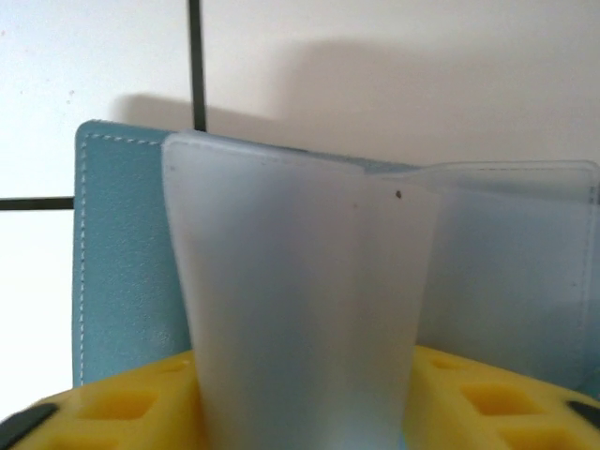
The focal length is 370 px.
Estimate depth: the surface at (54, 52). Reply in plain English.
The z-distance from the camera to the surface at (54, 52) is 4.2 in.

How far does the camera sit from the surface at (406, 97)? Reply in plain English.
In camera coordinates, the surface at (406, 97) has a depth of 3.4 in.

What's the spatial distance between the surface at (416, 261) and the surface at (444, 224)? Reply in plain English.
The straight-line distance between the surface at (416, 261) and the surface at (444, 224) is 0.4 in.

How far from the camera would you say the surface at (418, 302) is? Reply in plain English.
Measured from the camera, the surface at (418, 302) is 3.4 in away.

